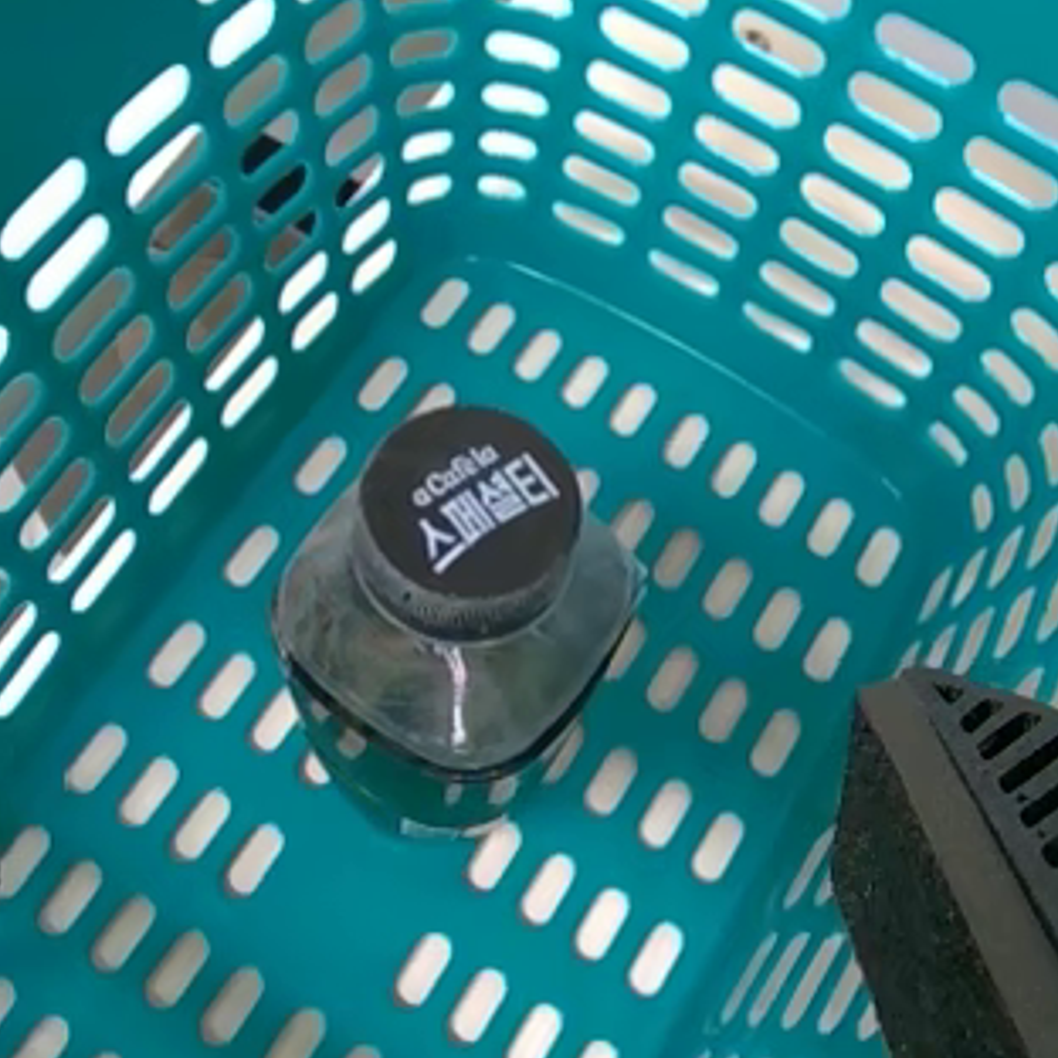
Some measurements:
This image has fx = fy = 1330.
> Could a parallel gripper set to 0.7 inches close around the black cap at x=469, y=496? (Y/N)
N
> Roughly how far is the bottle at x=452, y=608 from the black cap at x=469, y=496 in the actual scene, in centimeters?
2.0 centimeters
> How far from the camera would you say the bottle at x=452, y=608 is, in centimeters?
22.4 centimeters
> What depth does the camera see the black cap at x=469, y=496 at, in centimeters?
22.9 centimeters
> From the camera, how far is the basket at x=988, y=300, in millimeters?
356 millimeters
